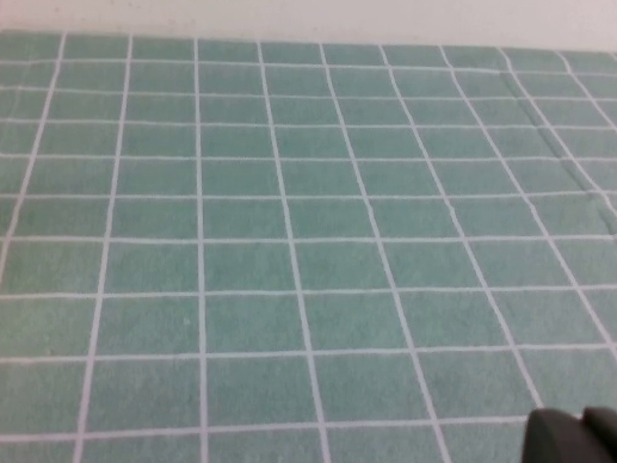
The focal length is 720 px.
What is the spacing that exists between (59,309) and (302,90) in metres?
0.264

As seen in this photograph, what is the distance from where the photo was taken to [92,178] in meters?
0.418

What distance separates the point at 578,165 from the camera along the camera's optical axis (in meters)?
0.488

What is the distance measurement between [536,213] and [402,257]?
3.92 inches

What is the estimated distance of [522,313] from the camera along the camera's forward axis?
0.369 metres

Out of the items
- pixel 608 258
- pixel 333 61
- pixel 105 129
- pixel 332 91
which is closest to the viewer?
pixel 608 258

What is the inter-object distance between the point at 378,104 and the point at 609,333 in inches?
9.20

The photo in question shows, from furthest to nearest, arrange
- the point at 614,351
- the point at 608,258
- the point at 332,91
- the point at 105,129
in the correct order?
the point at 332,91, the point at 105,129, the point at 608,258, the point at 614,351

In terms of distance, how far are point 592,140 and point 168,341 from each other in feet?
1.122

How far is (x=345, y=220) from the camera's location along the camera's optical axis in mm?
413

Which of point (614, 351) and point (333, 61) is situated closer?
point (614, 351)

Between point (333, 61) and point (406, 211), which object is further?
point (333, 61)

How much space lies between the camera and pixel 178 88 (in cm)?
51.0

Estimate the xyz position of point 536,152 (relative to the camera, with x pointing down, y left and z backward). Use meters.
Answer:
(-0.053, -0.152, -0.494)

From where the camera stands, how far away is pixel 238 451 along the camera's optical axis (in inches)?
11.22

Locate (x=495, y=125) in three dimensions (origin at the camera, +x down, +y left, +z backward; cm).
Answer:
(-7.4, -13.1, -51.6)

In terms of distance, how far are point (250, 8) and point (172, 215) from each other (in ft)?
0.798

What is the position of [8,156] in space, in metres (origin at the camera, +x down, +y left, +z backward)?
(-0.044, 0.177, -0.425)

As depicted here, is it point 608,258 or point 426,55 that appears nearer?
point 608,258

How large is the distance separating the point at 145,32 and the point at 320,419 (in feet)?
1.250

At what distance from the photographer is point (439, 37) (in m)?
0.613

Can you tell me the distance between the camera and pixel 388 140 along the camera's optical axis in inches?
19.12

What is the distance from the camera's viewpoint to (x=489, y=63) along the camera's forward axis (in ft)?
1.941
